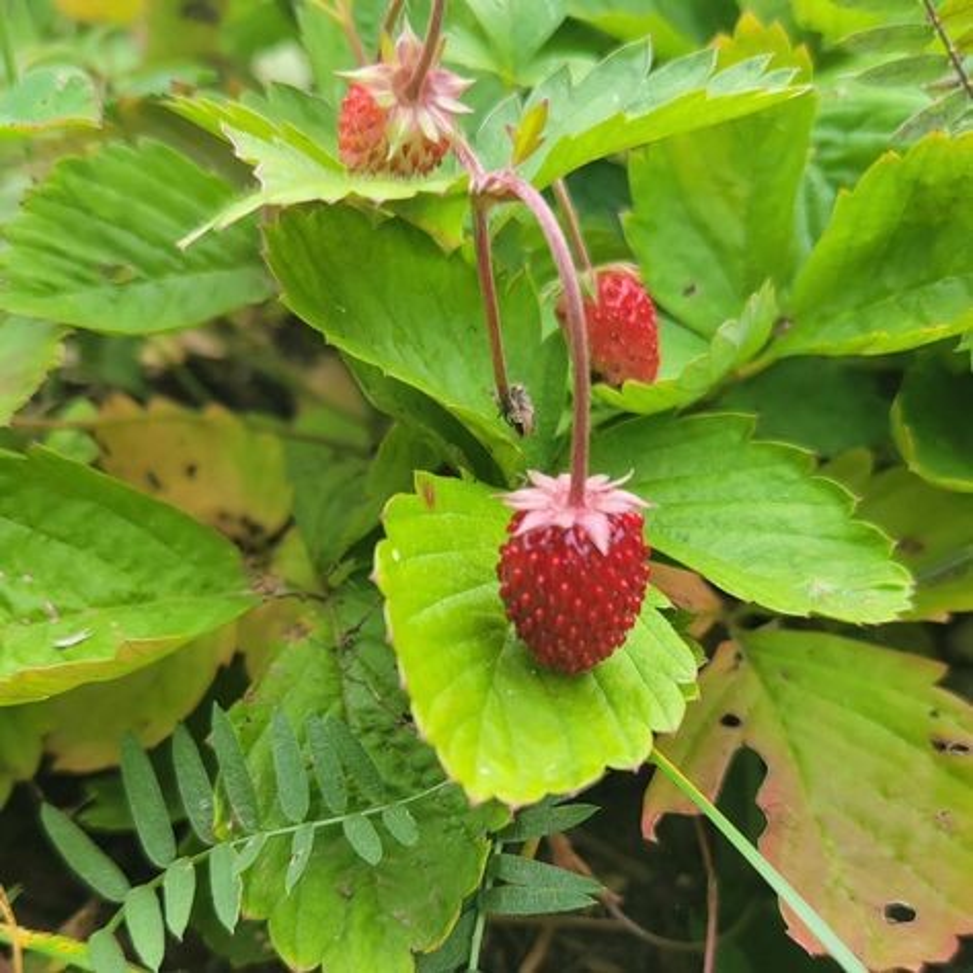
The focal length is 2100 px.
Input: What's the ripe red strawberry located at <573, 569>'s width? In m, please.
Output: 0.013
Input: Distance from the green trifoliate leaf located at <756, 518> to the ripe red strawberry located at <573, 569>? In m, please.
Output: 0.032
